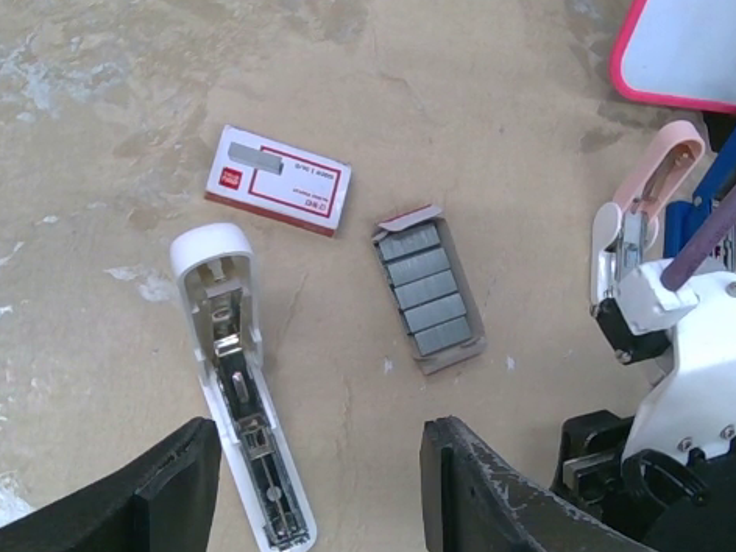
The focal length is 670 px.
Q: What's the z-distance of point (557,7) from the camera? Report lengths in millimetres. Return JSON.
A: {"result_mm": 429}
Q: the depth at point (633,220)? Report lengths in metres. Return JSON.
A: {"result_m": 0.387}
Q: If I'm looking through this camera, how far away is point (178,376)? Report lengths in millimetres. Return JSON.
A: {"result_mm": 325}
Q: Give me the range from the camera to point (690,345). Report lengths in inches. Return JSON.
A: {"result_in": 8.6}
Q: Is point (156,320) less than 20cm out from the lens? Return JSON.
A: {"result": false}
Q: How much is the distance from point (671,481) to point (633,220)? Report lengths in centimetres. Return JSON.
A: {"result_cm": 18.8}
